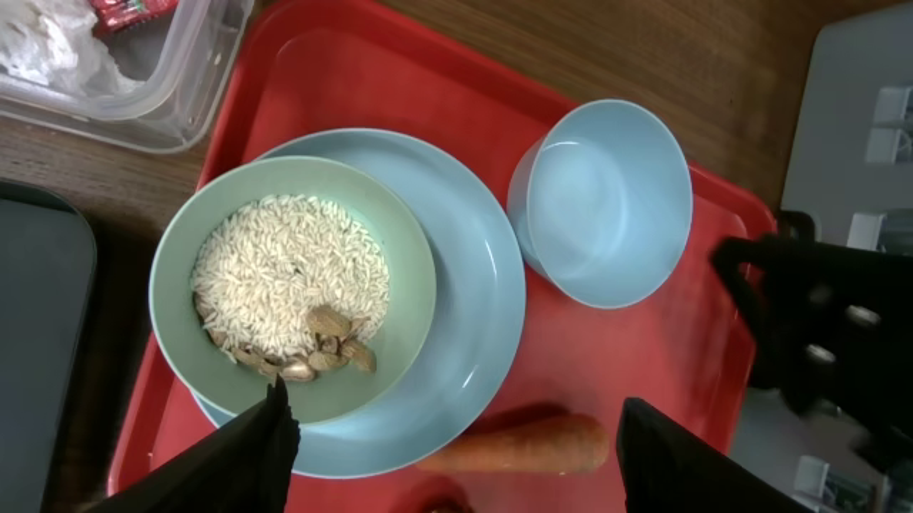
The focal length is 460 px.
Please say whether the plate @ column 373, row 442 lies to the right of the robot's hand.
no

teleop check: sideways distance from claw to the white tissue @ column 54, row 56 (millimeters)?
It comes to 159 mm left.

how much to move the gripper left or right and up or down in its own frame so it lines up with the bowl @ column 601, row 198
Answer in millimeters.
The sideways and vertical offset from the gripper's axis to the bowl @ column 601, row 198 is 98 mm right and 30 mm down.

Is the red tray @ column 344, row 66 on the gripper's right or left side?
Left, as far as I can tell.

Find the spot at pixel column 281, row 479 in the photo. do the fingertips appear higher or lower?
In the photo, the fingertips appear higher than the spot at pixel column 281, row 479.

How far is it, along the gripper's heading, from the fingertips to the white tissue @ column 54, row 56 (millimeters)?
Looks like 127 mm.

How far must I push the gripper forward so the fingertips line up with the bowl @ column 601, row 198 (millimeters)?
The bowl @ column 601, row 198: 231 mm.

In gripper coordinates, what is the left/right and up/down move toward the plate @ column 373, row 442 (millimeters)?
In the gripper frame, pointing the fingers straight at the plate @ column 373, row 442 calls for a shift of 47 mm left and 137 mm down.

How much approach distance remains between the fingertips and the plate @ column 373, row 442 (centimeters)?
Something like 11.9 cm.

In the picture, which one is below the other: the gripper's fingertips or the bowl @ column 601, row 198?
The gripper's fingertips appear below the bowl @ column 601, row 198 in the picture.

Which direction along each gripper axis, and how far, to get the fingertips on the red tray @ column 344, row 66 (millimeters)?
It's 60 mm left, 56 mm up and 197 mm forward.

